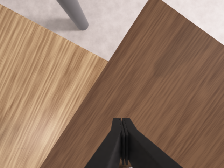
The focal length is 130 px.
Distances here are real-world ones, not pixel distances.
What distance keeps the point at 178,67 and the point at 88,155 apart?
0.212 meters

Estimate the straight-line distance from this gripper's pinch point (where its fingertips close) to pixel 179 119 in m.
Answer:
0.141

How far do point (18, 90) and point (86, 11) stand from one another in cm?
93.8

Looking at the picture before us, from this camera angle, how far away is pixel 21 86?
20.7cm

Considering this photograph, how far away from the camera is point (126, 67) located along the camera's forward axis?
204mm

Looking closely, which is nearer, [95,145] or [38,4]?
[95,145]

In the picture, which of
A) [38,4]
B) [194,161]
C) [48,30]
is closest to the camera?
[48,30]

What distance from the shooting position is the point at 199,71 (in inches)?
8.11

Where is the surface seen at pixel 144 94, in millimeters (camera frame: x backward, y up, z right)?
(-209, -16, 54)

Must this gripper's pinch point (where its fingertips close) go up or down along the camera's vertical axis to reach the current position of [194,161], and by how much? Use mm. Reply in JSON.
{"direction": "down", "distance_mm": 94}

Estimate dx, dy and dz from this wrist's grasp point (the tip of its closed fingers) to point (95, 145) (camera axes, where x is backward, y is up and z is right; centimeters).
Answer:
(-9.8, -6.2, -3.8)

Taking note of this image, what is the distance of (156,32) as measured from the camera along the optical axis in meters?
0.199

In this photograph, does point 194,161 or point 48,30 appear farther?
point 194,161

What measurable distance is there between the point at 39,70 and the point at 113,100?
0.426 feet

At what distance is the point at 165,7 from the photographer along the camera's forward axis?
0.195 meters

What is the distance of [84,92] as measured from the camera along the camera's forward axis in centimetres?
20.8

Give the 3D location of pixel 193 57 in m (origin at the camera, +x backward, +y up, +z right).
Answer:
(-0.204, 0.042, 0.130)

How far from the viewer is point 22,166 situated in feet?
0.727

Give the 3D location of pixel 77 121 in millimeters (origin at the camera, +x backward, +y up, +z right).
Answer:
(-213, -63, -57)

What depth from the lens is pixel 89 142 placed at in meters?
0.217

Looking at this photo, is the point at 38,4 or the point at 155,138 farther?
the point at 38,4

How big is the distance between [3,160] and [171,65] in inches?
12.92

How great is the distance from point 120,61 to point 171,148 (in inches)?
6.87

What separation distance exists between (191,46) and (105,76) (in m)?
0.145

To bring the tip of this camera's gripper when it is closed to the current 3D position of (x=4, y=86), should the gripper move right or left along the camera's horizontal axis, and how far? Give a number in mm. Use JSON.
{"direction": "left", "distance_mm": 184}

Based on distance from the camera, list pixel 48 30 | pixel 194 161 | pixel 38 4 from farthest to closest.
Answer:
1. pixel 38 4
2. pixel 194 161
3. pixel 48 30

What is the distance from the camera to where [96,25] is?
97.2cm
